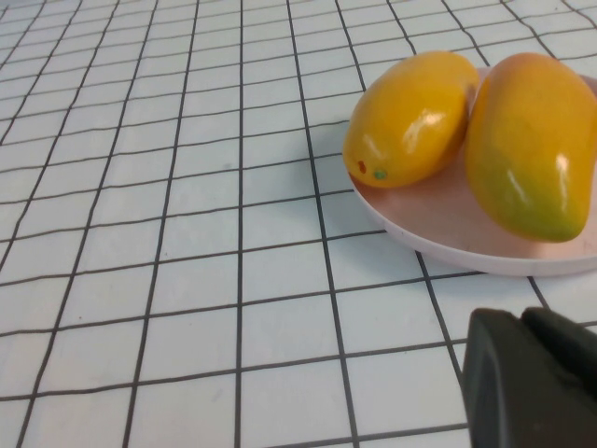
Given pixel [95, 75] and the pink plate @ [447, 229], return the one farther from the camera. pixel [95, 75]
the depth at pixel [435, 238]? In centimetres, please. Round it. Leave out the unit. 30
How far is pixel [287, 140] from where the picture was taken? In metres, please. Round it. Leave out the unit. 0.40
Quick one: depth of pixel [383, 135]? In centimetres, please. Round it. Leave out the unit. 30
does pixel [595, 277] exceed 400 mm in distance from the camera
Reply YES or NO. NO
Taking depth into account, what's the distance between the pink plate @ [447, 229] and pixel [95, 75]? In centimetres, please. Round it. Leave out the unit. 38
